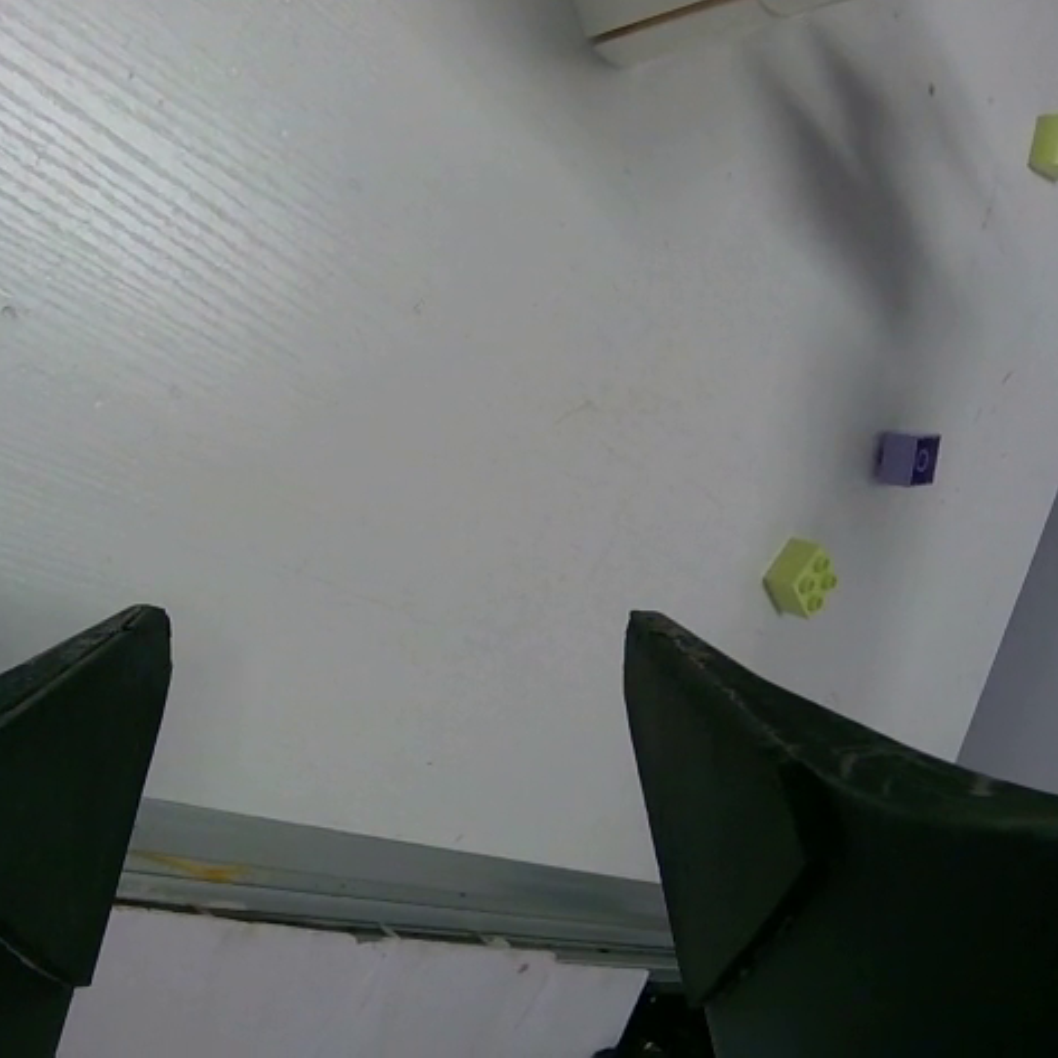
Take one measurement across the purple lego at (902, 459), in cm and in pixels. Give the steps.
Physical size: about 3.7 cm
Opposite edges: (878, 458), (936, 461)
Size in the image = sqrt((936 - 878)^2 + (461 - 458)^2) = 58 px
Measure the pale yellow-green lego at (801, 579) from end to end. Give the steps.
Physical size: about 4.2 cm
Opposite edges: (780, 611), (821, 549)
Size in the image = sqrt((821 - 780)^2 + (611 - 549)^2) = 74 px
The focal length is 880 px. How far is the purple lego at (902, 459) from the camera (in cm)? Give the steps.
Distance = focal length * physical size / size in the image = 880 * 3.7 / 58 = 56.1 cm
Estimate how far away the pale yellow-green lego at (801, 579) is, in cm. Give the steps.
Distance = focal length * physical size / size in the image = 880 * 4.2 / 74 = 49.9 cm
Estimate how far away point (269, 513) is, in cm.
31.1
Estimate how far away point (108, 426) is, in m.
0.273
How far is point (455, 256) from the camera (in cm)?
33.4
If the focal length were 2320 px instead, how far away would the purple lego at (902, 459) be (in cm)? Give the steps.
Distance = focal length * physical size / size in the image = 2320 * 3.7 / 58 = 148.0 cm
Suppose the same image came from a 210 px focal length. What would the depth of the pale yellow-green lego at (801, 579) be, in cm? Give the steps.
Distance = focal length * physical size / size in the image = 210 * 4.2 / 74 = 11.9 cm
